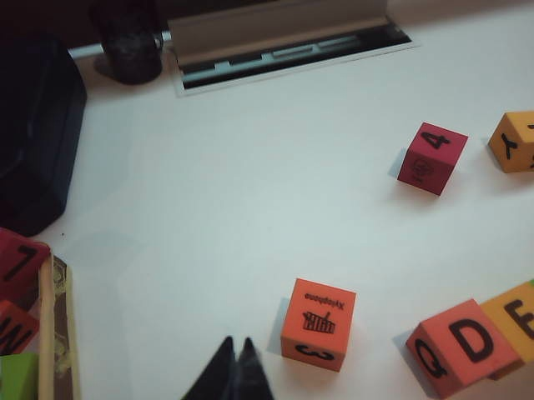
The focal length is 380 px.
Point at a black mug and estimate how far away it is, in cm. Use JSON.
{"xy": [125, 24], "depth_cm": 52.2}
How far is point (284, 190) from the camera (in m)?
0.444
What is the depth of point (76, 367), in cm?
33.1
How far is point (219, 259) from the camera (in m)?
0.392
